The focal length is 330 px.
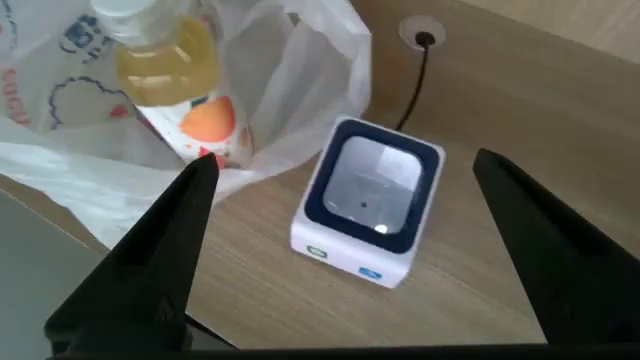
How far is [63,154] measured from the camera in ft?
0.688

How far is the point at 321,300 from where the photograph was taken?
257 millimetres

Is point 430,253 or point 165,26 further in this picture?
point 430,253

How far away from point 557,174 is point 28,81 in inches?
19.35

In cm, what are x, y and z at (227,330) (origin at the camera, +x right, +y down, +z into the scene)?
(-6.9, 11.5, 24.5)

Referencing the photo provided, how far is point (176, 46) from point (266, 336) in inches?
8.44

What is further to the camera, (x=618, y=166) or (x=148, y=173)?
(x=618, y=166)

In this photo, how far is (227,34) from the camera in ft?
1.213

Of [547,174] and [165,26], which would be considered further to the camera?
[547,174]

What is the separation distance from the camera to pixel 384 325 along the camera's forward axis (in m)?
0.251

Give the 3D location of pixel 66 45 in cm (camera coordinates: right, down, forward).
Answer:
(-22.7, -11.9, 29.2)

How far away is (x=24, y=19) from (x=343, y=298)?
32.9cm

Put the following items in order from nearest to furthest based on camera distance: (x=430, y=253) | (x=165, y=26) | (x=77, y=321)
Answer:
(x=77, y=321)
(x=165, y=26)
(x=430, y=253)

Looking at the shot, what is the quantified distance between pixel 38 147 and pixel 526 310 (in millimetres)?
370

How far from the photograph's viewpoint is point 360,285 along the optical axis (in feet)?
0.865

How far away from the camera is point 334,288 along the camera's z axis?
26.2cm

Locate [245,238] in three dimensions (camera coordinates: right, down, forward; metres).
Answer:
(-0.063, 0.052, 0.278)

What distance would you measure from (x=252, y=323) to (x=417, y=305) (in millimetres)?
129

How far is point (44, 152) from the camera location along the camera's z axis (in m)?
0.206

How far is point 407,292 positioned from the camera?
0.863ft

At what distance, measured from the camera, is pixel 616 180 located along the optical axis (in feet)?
1.054

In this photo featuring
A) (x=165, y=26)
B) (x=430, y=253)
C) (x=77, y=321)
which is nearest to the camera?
(x=77, y=321)

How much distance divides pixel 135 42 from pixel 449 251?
280mm
